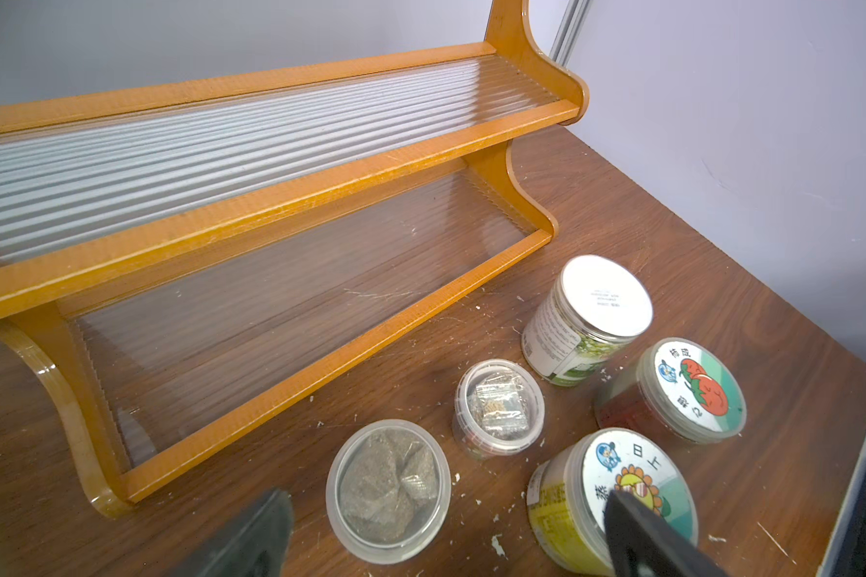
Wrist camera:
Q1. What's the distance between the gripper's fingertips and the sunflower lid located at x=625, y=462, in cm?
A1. About 18.5 cm.

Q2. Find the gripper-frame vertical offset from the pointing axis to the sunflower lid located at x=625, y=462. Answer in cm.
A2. Down by 10.0 cm.

